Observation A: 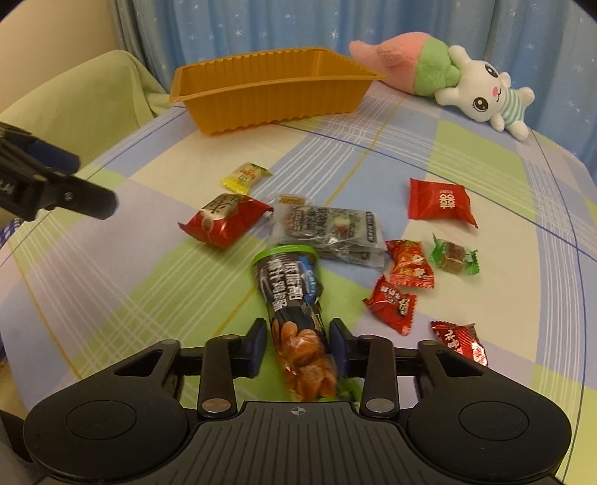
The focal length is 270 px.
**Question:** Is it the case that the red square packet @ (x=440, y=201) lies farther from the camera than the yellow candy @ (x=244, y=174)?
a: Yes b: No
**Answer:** b: No

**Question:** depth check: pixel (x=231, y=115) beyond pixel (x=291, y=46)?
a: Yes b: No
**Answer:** b: No

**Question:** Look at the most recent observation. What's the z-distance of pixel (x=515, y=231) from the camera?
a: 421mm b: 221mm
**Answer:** b: 221mm

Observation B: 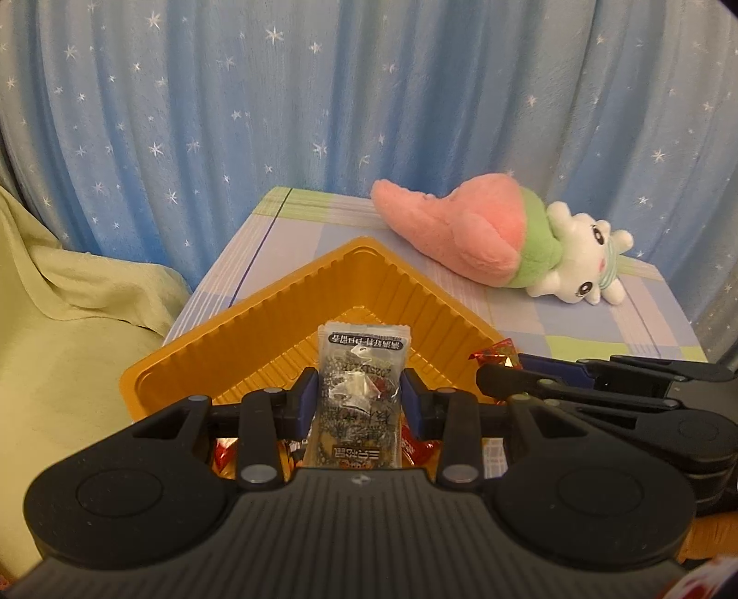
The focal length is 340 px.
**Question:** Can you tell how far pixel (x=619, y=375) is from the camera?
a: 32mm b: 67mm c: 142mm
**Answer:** c: 142mm

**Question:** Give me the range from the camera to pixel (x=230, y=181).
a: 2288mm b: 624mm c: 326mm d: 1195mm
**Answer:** b: 624mm

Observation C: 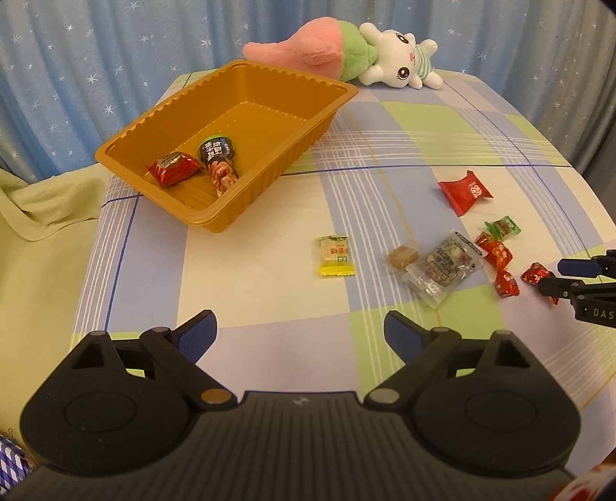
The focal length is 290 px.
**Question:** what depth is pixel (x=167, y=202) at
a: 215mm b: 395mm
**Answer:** a: 215mm

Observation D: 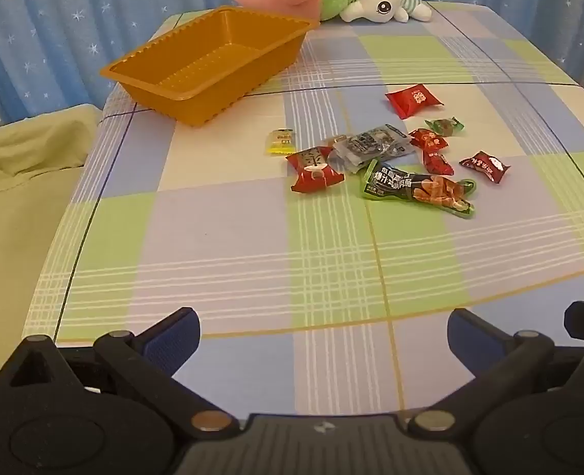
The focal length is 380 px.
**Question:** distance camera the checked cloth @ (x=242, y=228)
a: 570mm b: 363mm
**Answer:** b: 363mm

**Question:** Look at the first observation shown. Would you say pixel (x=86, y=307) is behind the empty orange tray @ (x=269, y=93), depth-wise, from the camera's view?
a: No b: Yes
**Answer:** a: No

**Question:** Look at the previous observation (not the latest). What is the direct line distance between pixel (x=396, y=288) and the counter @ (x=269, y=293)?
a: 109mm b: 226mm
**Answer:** a: 109mm

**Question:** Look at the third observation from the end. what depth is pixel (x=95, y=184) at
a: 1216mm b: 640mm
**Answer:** b: 640mm

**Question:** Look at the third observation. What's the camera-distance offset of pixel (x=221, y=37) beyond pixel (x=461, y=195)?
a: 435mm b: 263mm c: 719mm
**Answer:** b: 263mm

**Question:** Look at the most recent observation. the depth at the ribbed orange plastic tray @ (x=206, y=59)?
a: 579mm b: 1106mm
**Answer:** a: 579mm

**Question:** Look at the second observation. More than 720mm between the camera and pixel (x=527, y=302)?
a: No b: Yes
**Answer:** a: No

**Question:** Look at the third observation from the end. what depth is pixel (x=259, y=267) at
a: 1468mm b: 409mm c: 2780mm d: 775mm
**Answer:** b: 409mm

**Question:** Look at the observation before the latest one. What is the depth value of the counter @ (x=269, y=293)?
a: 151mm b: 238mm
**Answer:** b: 238mm

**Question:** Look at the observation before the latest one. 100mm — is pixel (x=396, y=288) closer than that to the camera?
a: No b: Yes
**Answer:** a: No

